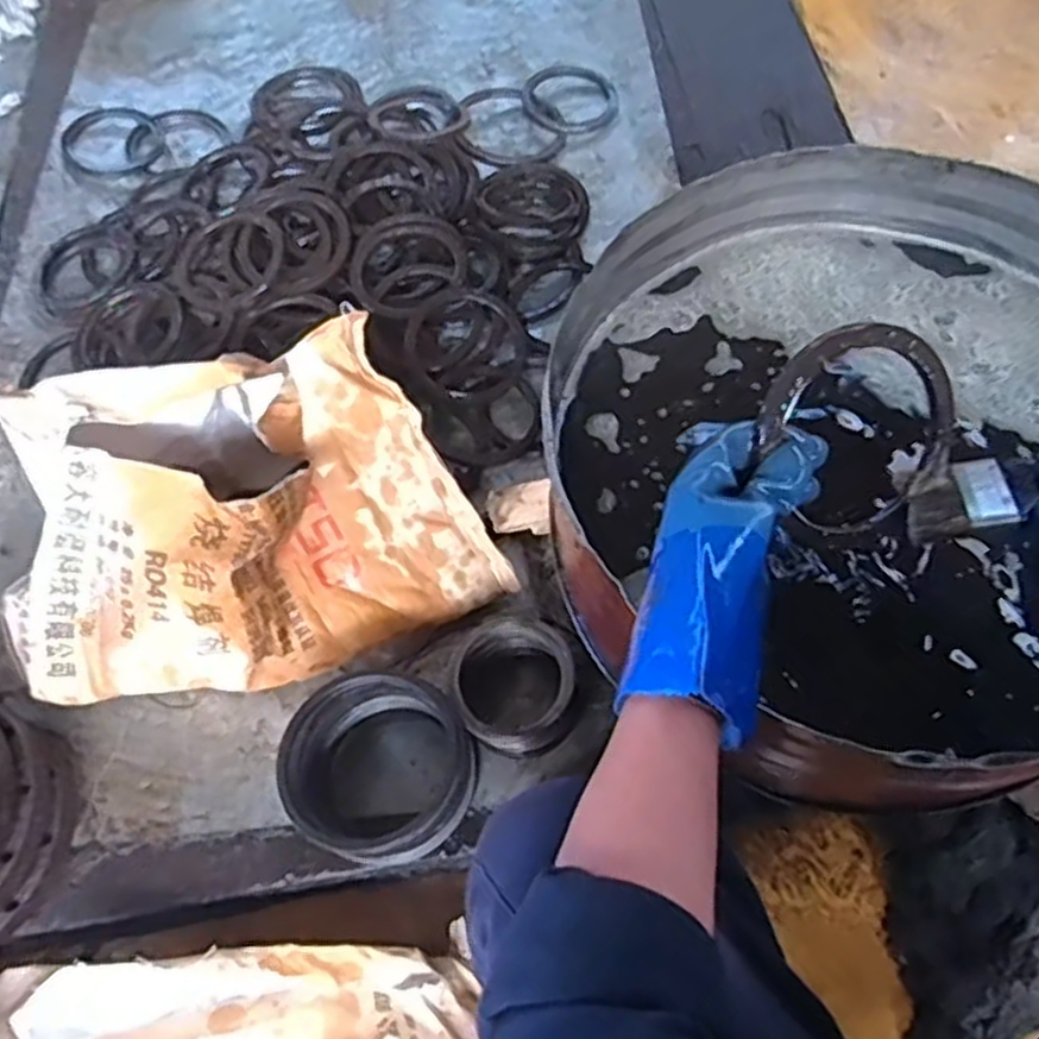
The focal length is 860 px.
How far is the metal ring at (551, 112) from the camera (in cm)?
131.7
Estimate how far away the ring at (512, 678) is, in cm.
86.7
